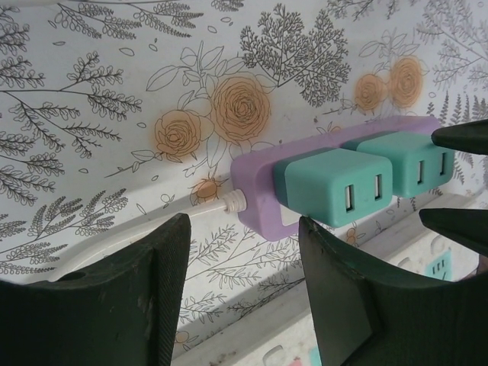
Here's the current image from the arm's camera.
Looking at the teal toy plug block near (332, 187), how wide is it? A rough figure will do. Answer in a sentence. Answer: That'd be about 0.06 m.
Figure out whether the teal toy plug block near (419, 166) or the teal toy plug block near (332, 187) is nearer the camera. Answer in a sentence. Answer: Pretty sure it's the teal toy plug block near (332, 187).
